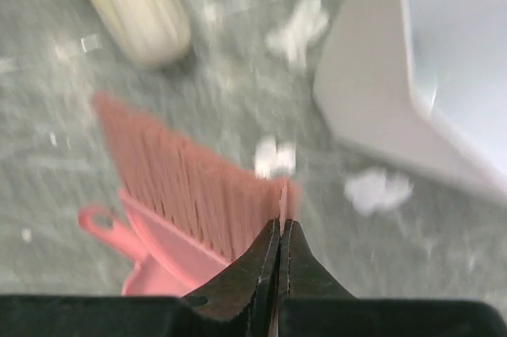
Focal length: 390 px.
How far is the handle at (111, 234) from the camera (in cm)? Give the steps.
Real span ≈ 2.7 cm
Edge pixels: (107, 243), (120, 220)
Apparent span = √((120 − 107)² + (243 − 220)²) = 26 px
Depth = focal length × real span / apparent span = 390 × 2.7 / 26 = 40.5 cm
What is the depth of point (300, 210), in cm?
46.6
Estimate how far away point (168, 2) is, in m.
0.362
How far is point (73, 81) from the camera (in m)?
0.409
